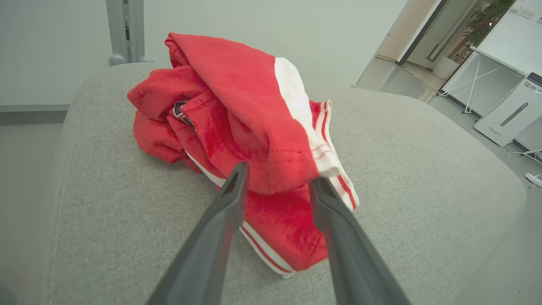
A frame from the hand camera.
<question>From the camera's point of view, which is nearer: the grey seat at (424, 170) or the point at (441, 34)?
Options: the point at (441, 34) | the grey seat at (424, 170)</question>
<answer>the grey seat at (424, 170)</answer>
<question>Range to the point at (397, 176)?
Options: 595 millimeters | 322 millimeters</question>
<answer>322 millimeters</answer>
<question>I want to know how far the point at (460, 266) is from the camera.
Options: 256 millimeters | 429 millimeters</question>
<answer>256 millimeters</answer>
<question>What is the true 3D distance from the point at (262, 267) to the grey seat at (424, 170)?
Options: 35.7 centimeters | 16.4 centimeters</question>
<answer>35.7 centimeters</answer>
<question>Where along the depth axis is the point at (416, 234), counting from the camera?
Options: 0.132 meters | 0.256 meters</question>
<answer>0.256 meters</answer>
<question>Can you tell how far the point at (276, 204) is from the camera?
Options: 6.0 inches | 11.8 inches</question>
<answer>6.0 inches</answer>
